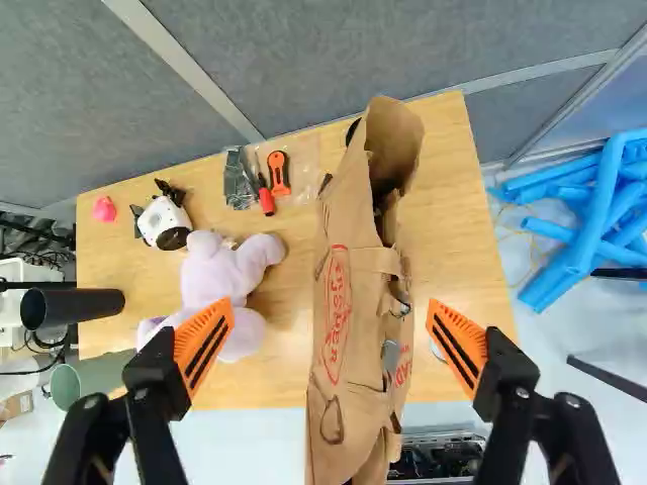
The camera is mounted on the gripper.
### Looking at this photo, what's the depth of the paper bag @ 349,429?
208mm

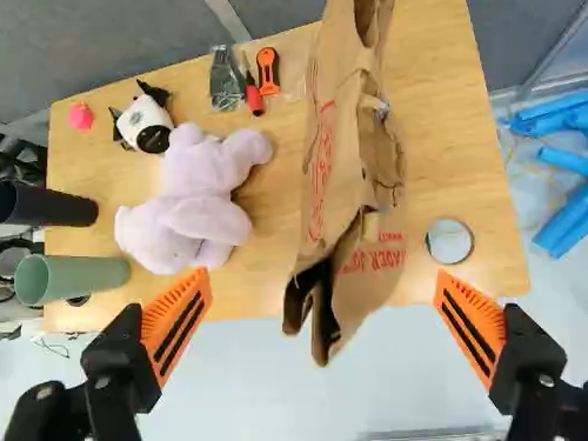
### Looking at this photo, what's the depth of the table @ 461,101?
485mm

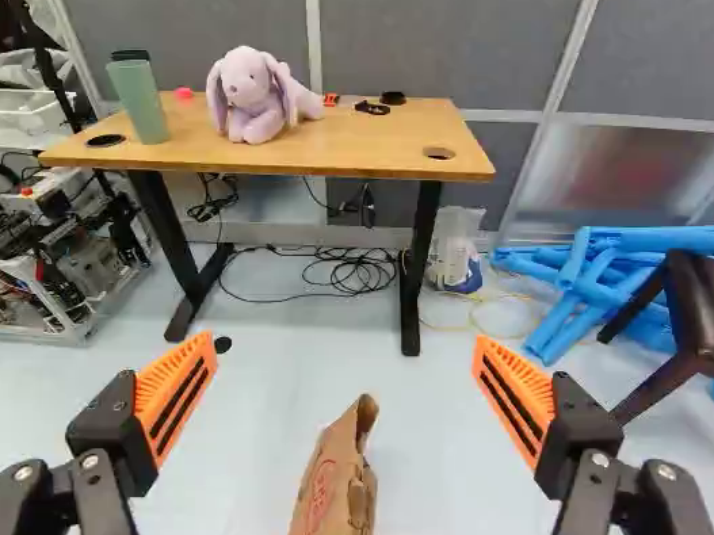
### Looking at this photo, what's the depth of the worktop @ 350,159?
745mm

